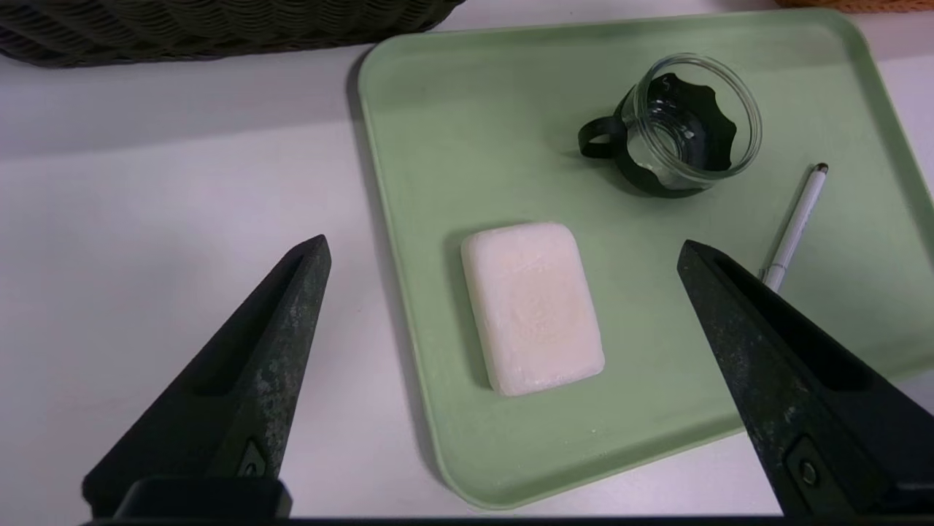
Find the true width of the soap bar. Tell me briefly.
About 6.2 centimeters, judging by the image.

